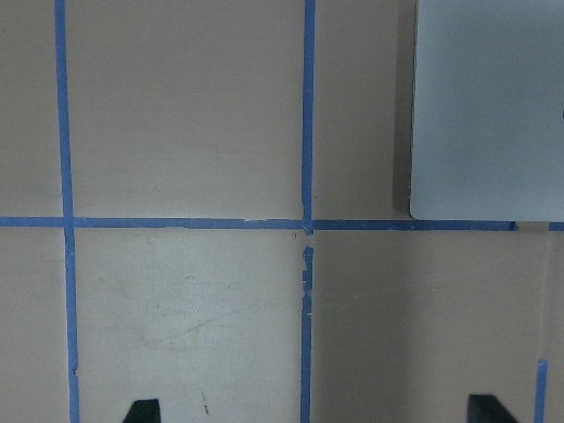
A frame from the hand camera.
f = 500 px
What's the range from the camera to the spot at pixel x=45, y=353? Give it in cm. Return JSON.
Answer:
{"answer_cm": 51.3}
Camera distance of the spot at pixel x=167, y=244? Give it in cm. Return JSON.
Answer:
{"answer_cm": 50.3}
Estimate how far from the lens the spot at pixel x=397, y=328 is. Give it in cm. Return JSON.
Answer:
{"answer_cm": 50.7}
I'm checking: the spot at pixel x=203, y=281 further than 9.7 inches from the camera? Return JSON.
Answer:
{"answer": true}
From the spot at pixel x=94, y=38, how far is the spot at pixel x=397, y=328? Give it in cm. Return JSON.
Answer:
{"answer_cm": 41.3}
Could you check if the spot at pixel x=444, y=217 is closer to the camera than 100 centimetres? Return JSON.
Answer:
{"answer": true}
